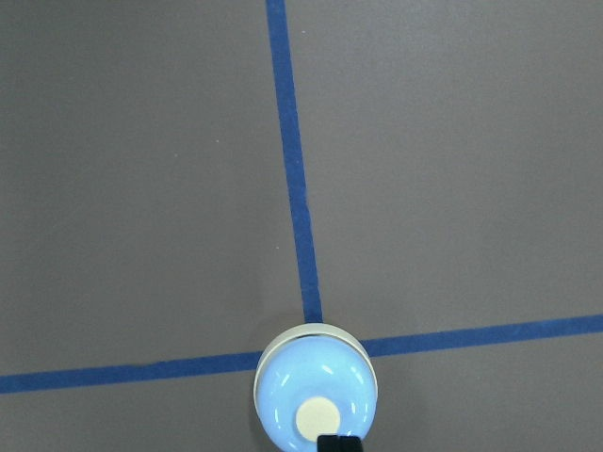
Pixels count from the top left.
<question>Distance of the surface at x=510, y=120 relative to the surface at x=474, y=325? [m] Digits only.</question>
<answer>0.112</answer>
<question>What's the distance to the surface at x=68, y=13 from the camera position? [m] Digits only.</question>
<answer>0.226</answer>
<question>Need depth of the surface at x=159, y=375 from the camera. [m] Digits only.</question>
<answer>0.237</answer>
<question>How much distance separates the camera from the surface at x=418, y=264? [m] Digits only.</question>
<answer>0.235</answer>
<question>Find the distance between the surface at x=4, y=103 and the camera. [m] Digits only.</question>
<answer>0.228</answer>
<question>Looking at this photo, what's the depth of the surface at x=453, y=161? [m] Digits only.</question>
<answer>0.232</answer>
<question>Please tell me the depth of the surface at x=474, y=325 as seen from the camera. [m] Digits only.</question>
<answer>0.237</answer>
